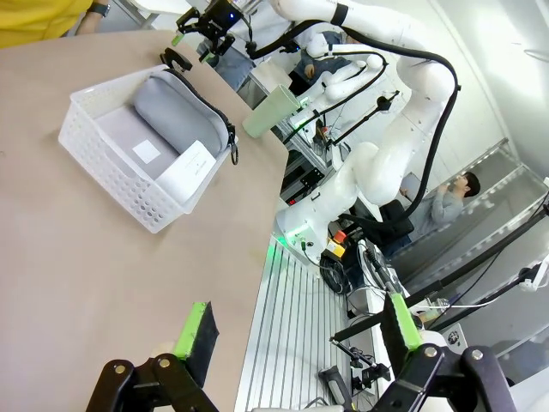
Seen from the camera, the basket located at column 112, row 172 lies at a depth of 35 cm.
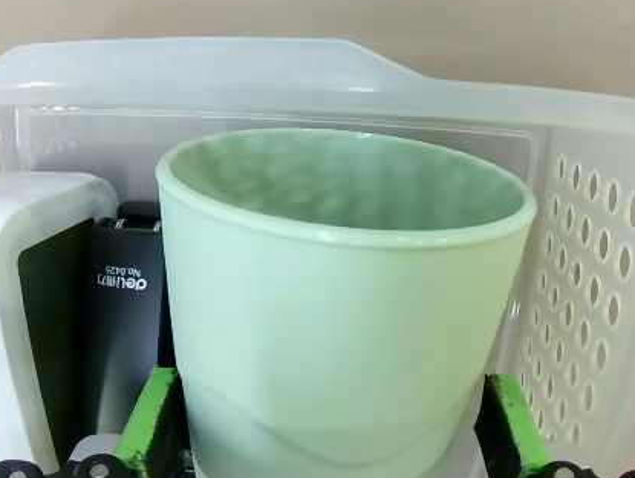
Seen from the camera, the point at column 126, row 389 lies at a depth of 15 cm.
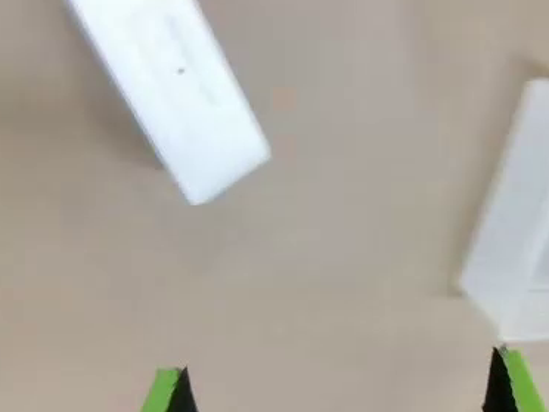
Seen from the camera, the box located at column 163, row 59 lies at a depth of 23 cm.
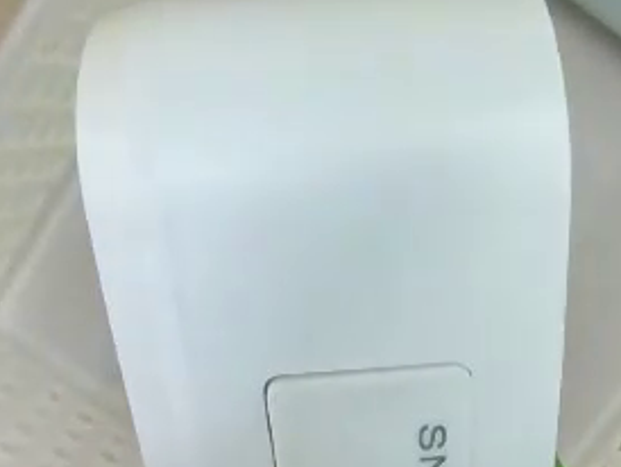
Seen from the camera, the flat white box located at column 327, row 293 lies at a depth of 8 cm.
